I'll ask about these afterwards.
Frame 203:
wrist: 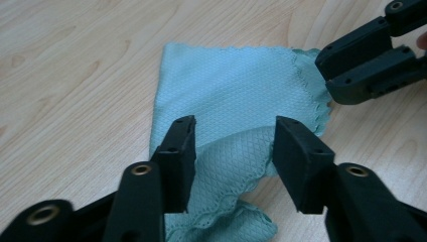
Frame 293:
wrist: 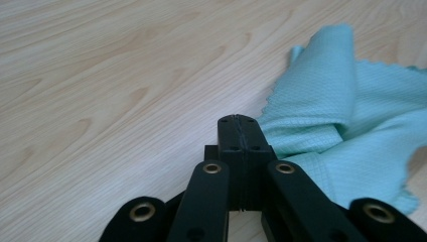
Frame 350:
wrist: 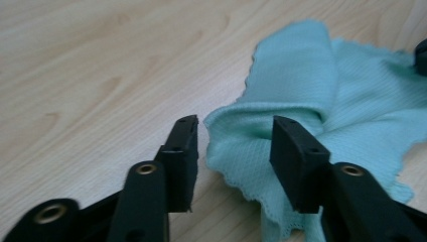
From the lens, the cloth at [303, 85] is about 142 millimetres away.
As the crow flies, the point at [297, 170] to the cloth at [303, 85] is 85 millimetres.
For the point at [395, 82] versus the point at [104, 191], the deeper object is the point at [395, 82].
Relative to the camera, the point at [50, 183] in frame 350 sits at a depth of 132 millimetres.
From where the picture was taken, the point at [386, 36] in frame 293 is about 223 millimetres away.
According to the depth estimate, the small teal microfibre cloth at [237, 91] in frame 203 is 162 millimetres from the camera.
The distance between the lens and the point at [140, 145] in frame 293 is 158 millimetres.
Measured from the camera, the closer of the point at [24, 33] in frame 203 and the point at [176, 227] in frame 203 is the point at [176, 227] in frame 203.
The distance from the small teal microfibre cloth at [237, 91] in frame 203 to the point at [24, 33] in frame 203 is 213 millimetres.
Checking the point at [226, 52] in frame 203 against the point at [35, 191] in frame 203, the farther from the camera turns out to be the point at [226, 52] in frame 203.
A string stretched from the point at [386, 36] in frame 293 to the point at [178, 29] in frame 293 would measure 213 millimetres.
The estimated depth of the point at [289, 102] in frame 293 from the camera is 148 millimetres.
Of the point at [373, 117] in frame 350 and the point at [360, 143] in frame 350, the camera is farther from the point at [373, 117] in frame 350.
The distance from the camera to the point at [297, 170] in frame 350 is 73 millimetres.
